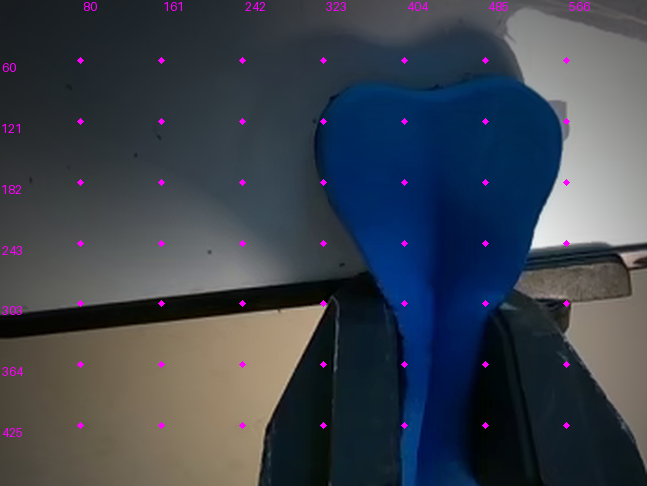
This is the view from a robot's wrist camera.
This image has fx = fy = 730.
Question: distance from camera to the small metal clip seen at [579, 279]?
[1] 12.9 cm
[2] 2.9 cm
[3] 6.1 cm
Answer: [1]

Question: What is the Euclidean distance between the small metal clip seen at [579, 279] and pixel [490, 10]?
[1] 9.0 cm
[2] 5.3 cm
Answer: [2]

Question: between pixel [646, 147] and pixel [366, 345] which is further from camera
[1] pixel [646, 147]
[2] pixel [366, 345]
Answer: [1]

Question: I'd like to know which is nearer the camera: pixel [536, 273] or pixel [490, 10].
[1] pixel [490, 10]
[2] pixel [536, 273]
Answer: [1]

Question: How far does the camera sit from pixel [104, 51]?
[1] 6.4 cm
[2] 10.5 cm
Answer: [2]

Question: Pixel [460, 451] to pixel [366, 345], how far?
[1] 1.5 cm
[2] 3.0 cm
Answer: [2]

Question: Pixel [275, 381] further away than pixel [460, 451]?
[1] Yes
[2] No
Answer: [1]

